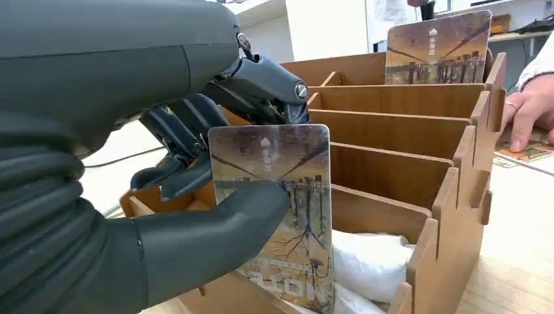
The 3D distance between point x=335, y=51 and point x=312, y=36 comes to 4.7 centimetres.
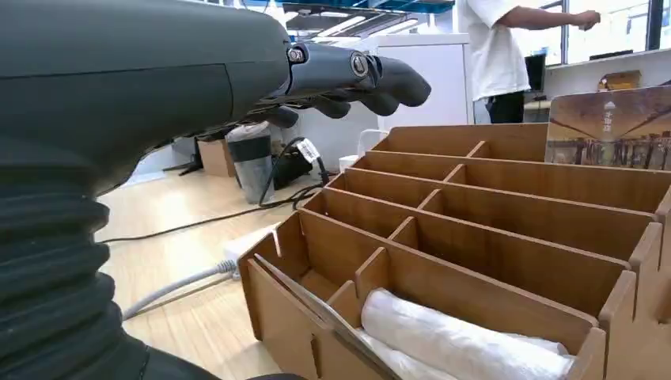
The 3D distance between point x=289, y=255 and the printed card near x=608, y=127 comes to 19.4 centimetres.
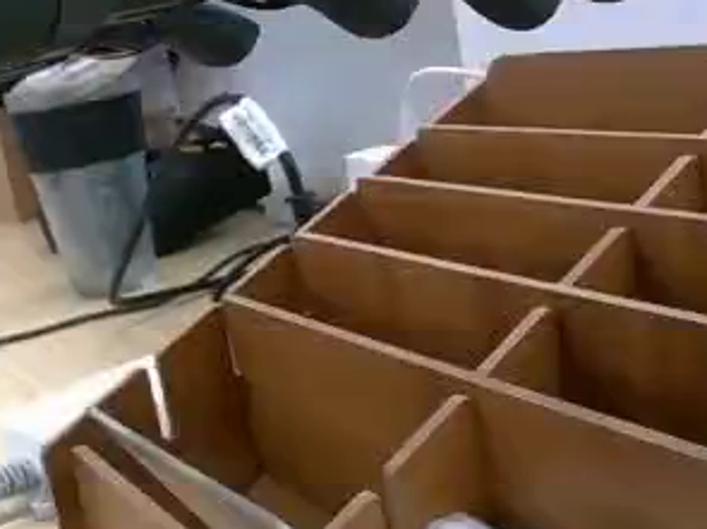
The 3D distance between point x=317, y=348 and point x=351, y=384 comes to 1.2 centimetres.
